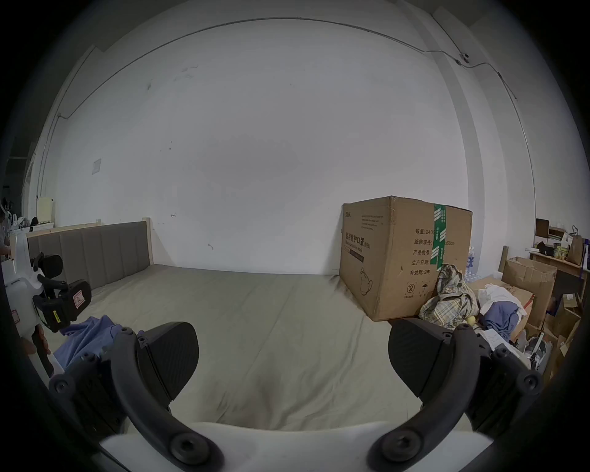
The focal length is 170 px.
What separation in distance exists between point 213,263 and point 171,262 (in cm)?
39.7

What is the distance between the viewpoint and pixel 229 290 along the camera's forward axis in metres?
0.86

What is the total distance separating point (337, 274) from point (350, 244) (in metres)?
0.32

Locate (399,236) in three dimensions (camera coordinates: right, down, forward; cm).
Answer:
(38.2, -0.2, 56.6)

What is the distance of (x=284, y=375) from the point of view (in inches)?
14.15

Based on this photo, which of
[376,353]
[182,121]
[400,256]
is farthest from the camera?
[182,121]

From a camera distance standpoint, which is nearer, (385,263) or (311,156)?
(385,263)

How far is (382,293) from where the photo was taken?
600 millimetres

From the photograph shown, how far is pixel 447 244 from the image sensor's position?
0.57 m

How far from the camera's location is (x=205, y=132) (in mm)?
1055

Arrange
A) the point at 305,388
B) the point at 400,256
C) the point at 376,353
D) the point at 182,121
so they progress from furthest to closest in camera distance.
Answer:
the point at 182,121 > the point at 400,256 > the point at 376,353 > the point at 305,388

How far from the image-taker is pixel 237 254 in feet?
3.87

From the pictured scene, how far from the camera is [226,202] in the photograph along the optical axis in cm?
113.2

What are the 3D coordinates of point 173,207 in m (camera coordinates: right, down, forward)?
(-0.934, -0.223, 1.123)

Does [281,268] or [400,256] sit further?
[281,268]

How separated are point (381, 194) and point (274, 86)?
1.17 metres

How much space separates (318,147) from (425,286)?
104.6 cm

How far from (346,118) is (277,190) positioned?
0.75 m

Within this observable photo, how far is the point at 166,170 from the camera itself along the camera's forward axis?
1.08 m

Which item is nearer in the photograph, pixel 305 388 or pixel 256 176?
pixel 305 388

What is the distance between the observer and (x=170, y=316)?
0.53 metres

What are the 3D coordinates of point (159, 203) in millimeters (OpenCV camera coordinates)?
(-1087, -263, 1113)

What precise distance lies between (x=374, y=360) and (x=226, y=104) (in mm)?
1705
